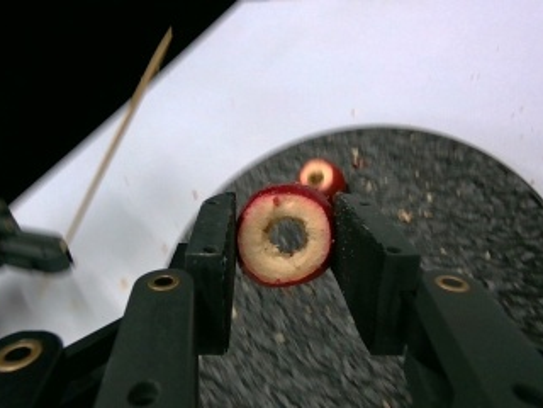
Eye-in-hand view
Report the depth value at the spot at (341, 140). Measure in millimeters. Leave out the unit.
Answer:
246
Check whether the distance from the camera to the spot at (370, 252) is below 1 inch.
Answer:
no
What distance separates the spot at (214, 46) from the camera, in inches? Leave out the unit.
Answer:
20.1
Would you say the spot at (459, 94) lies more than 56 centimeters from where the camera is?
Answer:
no
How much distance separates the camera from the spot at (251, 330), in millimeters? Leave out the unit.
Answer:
201
